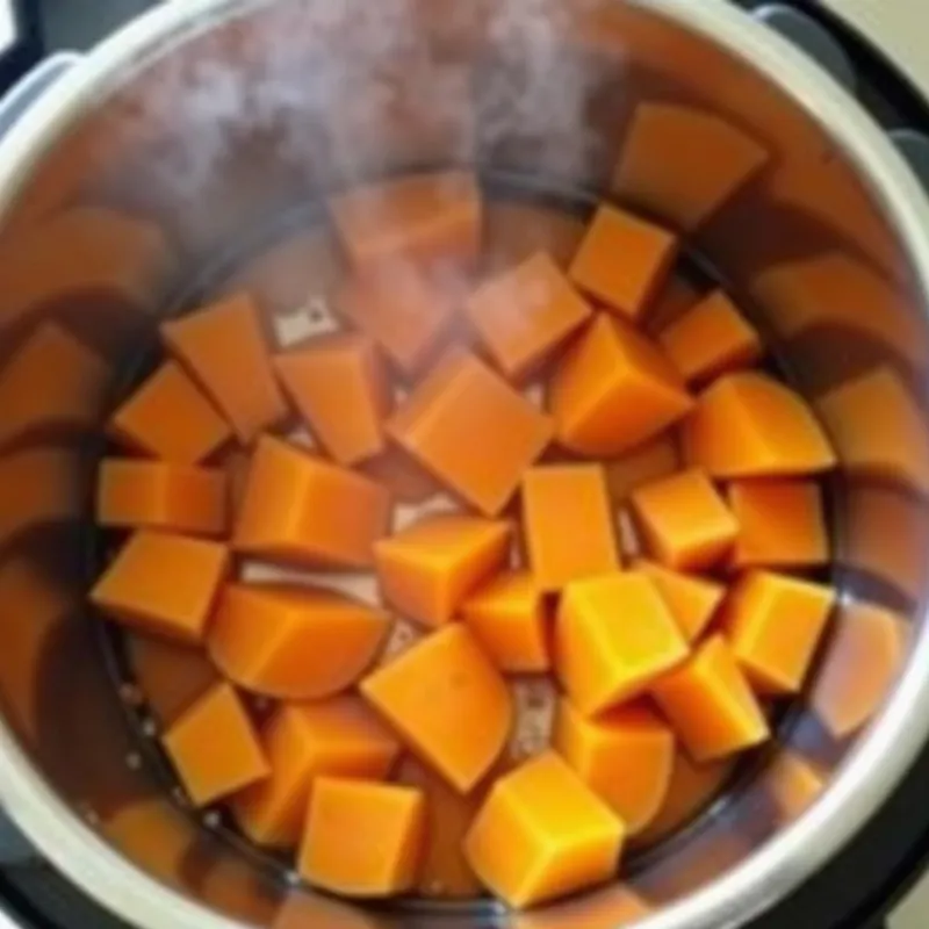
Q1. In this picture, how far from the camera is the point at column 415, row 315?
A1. 106.0 centimeters.

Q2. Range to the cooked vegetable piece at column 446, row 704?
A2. 102.4 centimeters or so.

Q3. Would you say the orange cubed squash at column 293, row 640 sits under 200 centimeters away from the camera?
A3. Yep.

